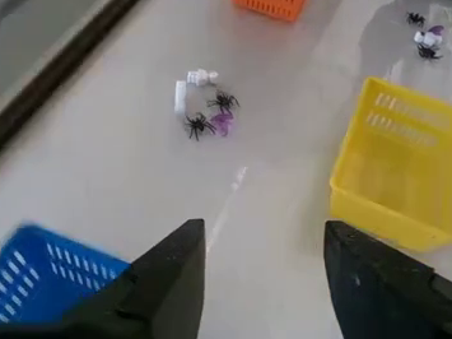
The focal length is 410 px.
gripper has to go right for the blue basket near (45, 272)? No
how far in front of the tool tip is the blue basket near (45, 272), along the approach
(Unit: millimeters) 163 millimeters in the pointing direction.
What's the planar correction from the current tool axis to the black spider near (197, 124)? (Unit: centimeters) It's 4.3 centimeters to the left and 4.8 centimeters down in the gripper's frame.
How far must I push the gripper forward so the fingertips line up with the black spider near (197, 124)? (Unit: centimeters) Close to 31.4 centimeters.
